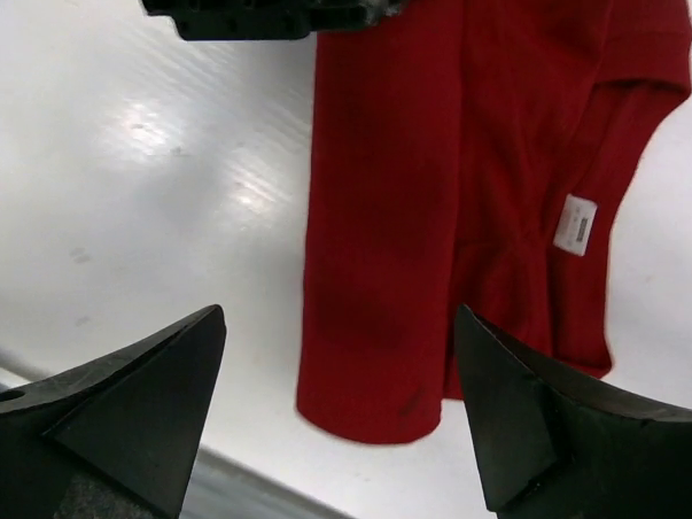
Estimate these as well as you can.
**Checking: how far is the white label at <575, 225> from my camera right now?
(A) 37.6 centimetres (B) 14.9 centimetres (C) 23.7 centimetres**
C

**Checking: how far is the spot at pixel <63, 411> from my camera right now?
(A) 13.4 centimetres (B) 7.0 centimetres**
B

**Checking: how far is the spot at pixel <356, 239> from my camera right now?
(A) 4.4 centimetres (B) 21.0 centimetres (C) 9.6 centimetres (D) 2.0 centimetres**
B

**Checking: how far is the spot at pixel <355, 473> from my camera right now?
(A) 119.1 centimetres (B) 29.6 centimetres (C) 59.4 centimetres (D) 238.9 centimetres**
B

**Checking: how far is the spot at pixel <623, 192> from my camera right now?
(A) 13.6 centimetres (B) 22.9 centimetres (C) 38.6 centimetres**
B

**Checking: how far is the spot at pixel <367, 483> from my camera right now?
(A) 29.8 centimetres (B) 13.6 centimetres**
A

